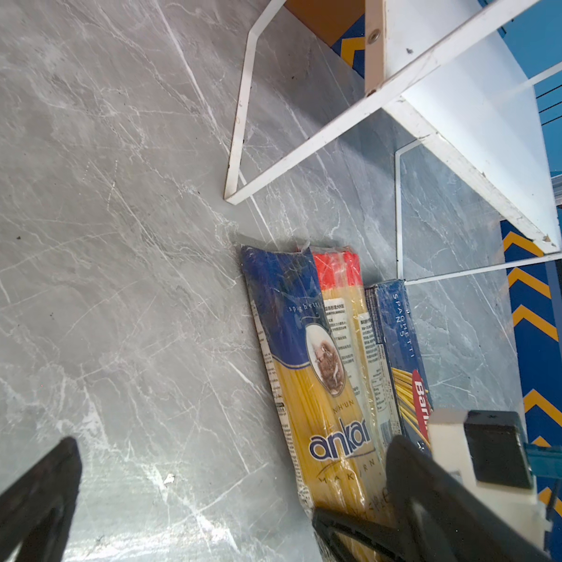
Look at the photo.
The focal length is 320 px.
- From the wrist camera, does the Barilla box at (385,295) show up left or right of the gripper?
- right
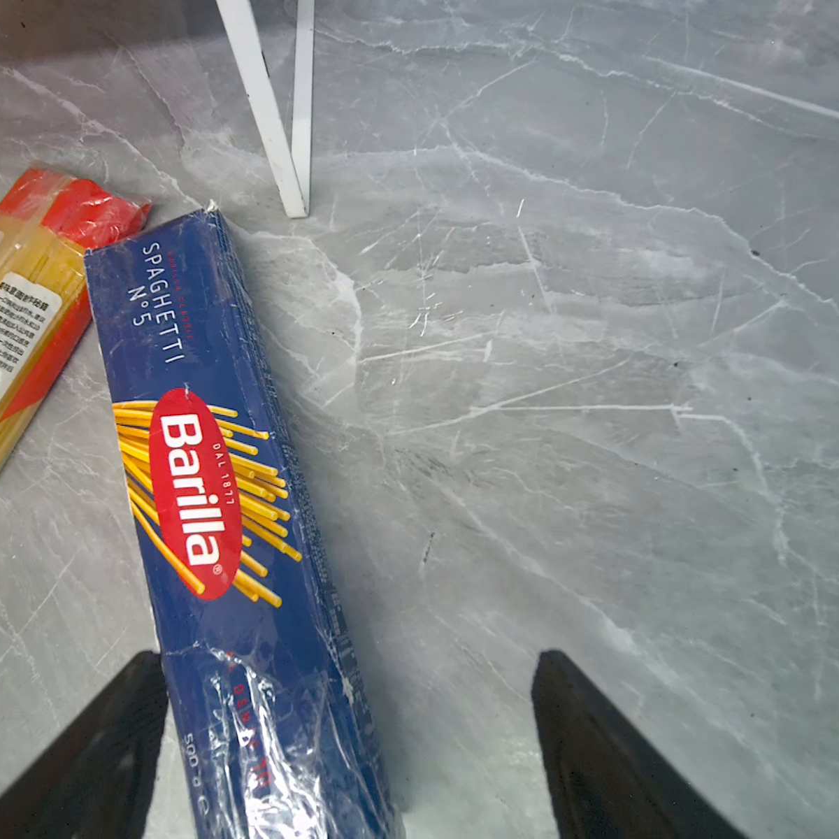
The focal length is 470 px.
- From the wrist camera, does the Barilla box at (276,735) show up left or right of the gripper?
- left
